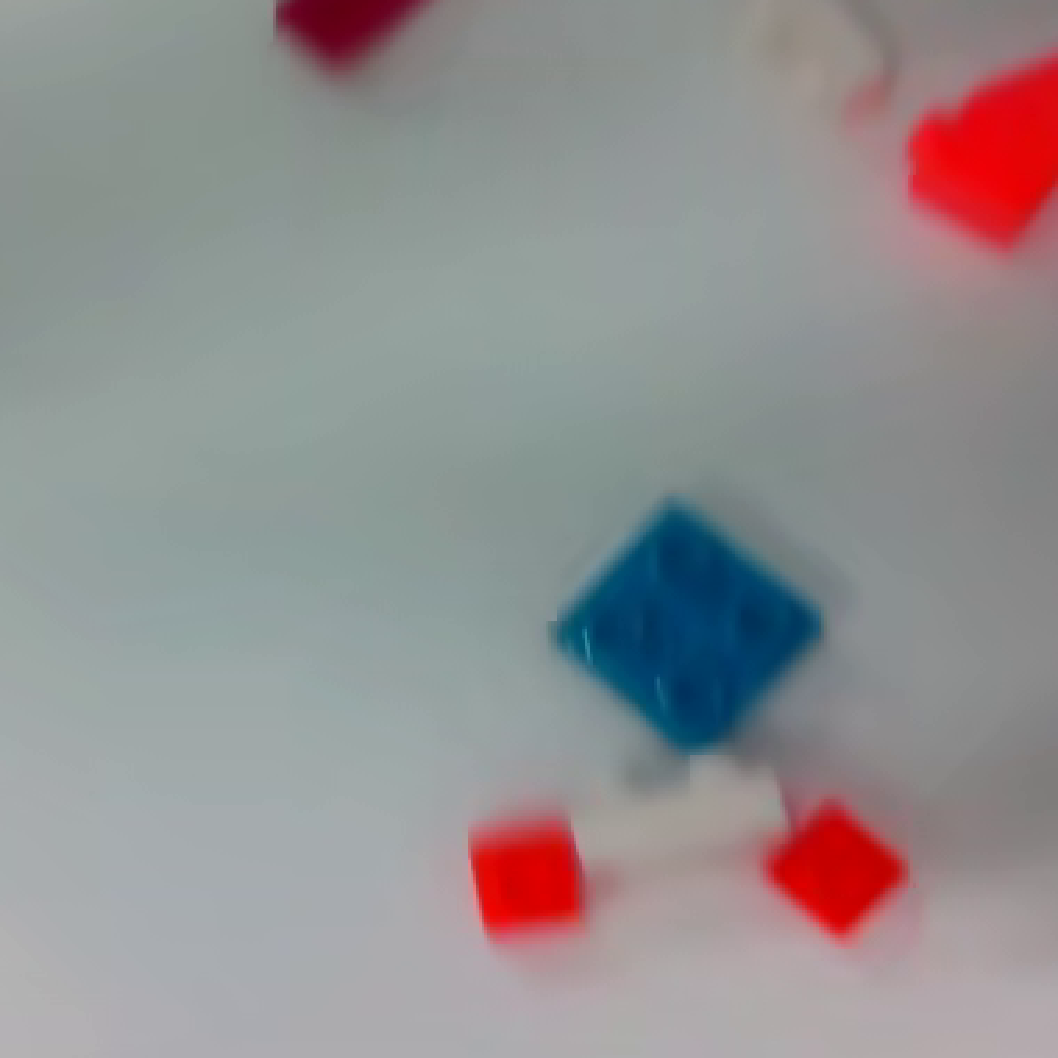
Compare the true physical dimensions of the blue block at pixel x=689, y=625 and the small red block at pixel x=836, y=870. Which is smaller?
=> The small red block.
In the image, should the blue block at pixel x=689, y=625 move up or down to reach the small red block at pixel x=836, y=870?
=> Down.
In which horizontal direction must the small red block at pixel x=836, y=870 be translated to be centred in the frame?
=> Left.
